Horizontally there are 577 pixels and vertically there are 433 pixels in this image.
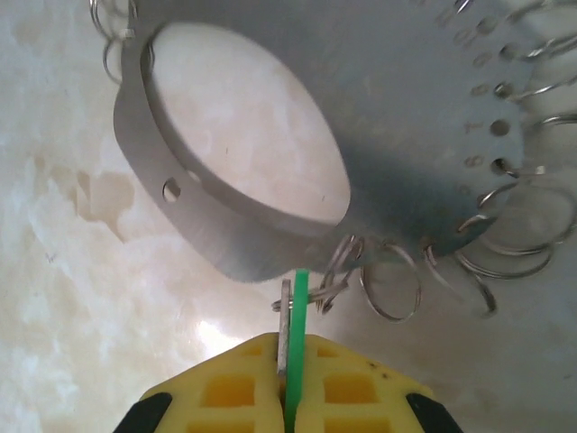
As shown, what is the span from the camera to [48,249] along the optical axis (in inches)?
6.90

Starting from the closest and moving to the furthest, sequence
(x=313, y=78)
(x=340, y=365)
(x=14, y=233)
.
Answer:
(x=340, y=365) → (x=313, y=78) → (x=14, y=233)

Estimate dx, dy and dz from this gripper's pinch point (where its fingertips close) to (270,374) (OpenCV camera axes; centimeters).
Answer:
(-0.4, -0.5, -2.3)

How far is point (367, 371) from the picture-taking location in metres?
0.071

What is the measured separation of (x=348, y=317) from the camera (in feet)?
0.368

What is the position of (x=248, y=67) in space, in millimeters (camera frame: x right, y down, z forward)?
(-15, -58, 133)

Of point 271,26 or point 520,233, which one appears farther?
point 271,26

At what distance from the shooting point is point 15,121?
7.59 inches

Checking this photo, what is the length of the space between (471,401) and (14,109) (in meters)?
0.249

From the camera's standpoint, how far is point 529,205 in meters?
0.094

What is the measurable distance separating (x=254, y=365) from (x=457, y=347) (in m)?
0.060

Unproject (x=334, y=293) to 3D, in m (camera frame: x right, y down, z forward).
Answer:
(0.015, 0.024, 0.114)

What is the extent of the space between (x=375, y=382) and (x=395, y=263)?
46mm

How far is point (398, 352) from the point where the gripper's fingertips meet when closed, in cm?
3.5

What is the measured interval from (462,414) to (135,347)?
0.124 meters

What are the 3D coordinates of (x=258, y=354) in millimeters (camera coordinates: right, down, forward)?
(-7, 30, 80)

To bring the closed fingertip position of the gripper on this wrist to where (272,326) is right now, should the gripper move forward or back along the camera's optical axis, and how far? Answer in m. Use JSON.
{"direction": "forward", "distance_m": 0.030}

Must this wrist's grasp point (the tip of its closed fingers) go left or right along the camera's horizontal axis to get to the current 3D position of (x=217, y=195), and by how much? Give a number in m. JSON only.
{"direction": "left", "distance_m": 0.028}

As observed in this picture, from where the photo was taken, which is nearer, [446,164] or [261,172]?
[446,164]

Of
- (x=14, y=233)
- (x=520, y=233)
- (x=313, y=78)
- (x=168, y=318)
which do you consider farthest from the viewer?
(x=14, y=233)

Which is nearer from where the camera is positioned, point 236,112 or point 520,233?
point 520,233

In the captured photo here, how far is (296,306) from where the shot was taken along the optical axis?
62 mm

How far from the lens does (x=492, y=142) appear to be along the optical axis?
0.097 metres

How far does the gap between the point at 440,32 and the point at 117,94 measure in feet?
0.445

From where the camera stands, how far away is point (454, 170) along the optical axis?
101 mm

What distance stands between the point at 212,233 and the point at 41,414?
0.433 ft

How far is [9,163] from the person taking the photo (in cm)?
19.3
